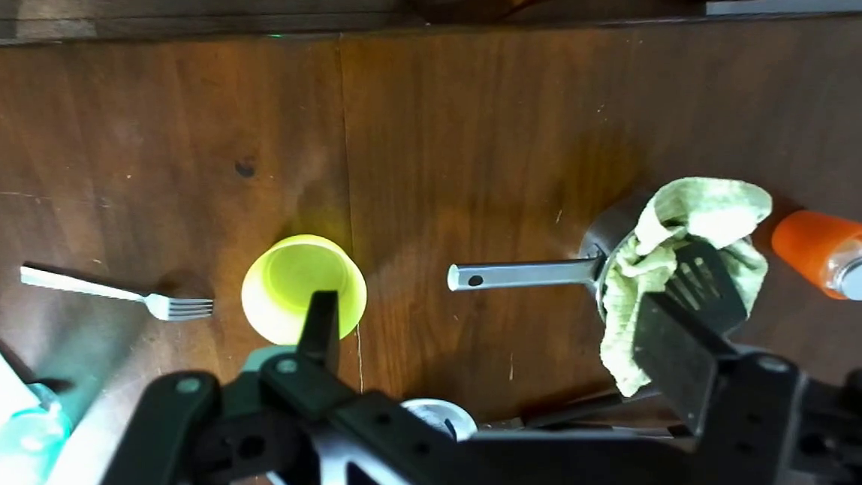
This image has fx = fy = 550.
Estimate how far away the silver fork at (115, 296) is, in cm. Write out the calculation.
Real span ≈ 18.9 cm
Endpoints: (20, 279), (211, 314)
Span in pixels = √((211 − 20)² + (314 − 279)²) = 194 px
Depth = focal length × real span ÷ span in pixels = 550 × 18.9 ÷ 194 = 53.6 cm
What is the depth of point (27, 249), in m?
0.541
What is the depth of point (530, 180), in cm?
56.1
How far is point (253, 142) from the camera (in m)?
0.518
